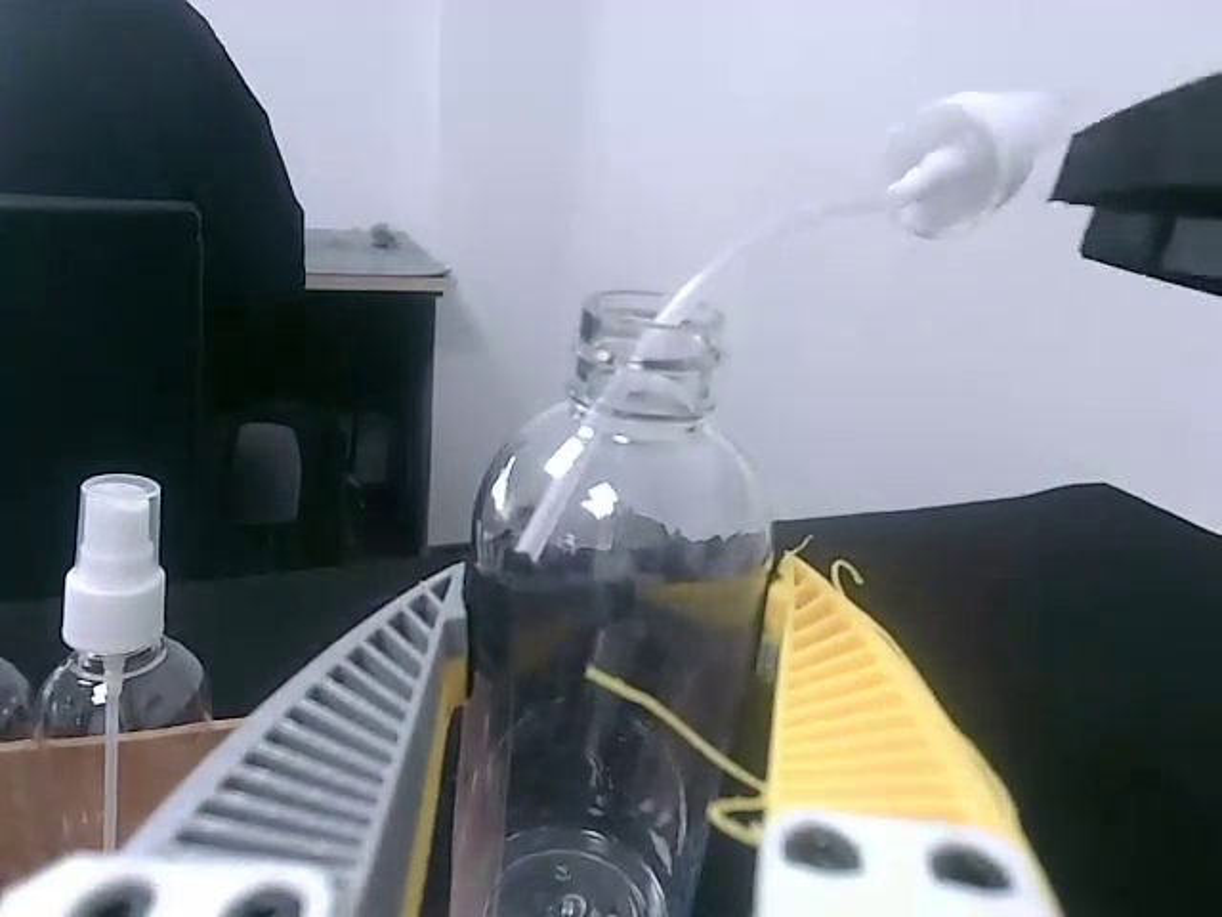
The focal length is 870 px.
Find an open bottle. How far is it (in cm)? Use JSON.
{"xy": [611, 553], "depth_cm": 11.0}
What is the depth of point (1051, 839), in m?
0.357
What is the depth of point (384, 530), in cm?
195.9
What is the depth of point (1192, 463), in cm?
76.5
